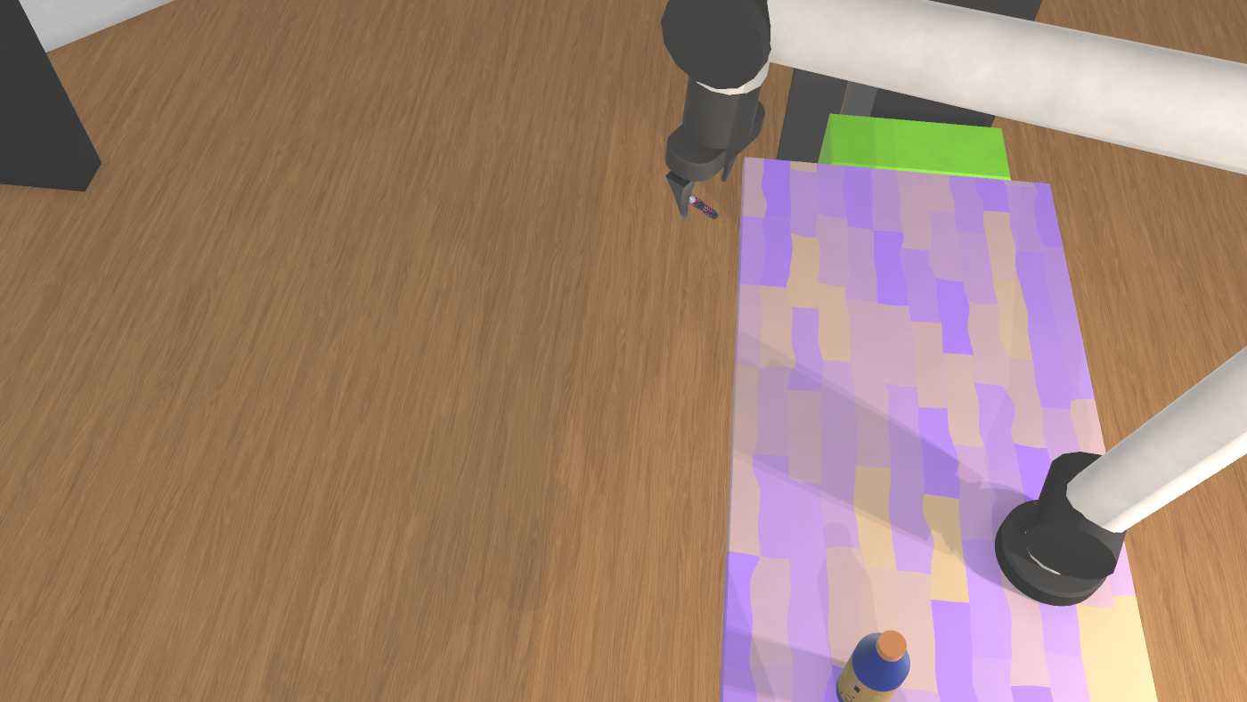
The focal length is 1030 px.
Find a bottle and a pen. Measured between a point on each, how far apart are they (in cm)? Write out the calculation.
Bottle: at (875, 669), depth ≈ 112.5 cm
Pen: at (703, 207), depth ≈ 119.0 cm
Difference across the image ≈ 54.3 cm
Depth difference = 119.0 − 112.5 = 6.5 cm
Distance = √(difference across the image² + depth difference²) = √(54.3² + 6.5²) = 54.7 cm
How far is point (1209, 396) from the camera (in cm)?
100.1
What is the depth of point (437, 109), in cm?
277.0
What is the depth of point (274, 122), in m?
2.721
